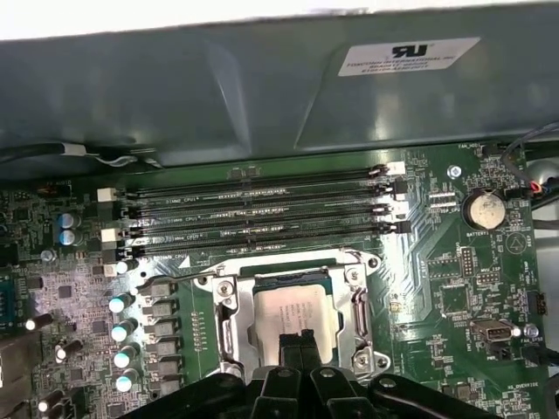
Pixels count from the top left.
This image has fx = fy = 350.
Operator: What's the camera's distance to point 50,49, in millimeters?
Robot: Roughly 71 millimeters.
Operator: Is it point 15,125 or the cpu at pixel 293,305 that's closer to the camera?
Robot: Looks like point 15,125.
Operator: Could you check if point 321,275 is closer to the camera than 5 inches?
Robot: No
